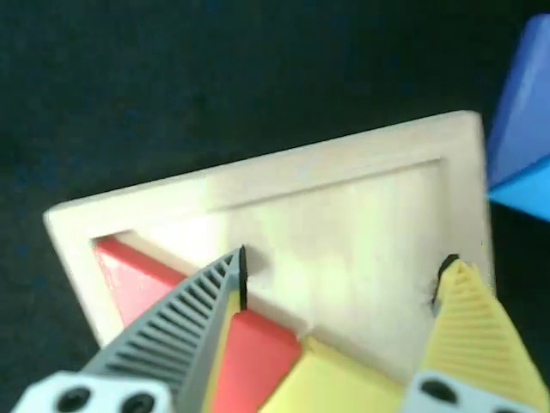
### please estimate depth for the spot at pixel (453, 245)
[centimetres]
Approximately 11.6 cm.

### How far does the camera sit from the spot at pixel (157, 281), in centimetres?
Its depth is about 11.7 cm.

### Which lies at a shorter distance from the camera: the spot at pixel (517, 301) or the spot at pixel (77, 51)?
The spot at pixel (77, 51) is closest.

### Compute the depth of the spot at pixel (435, 75) in camera coordinates. [centimetres]
Somewhere near 10.6 cm.

### If you measured straight from the spot at pixel (77, 51) to the spot at pixel (517, 301) with a ruler, what would you get, in centimetres?
Just about 15.2 cm.

